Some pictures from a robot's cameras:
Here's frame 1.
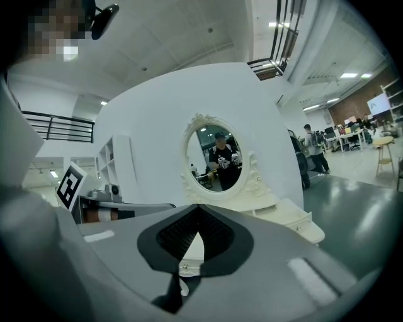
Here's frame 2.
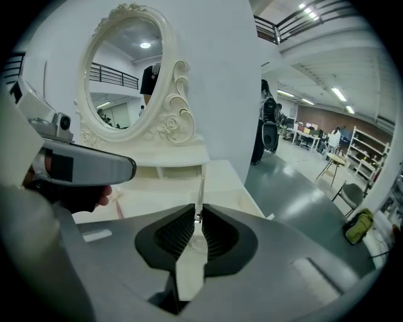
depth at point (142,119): 12.3 in
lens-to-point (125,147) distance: 14.6 in
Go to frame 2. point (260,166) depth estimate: 72.8 in
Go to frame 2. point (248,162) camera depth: 20.3 in
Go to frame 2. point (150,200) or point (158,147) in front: Point (150,200)
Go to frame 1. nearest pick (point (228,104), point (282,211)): Point (282,211)
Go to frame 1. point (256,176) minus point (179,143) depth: -9.9 in
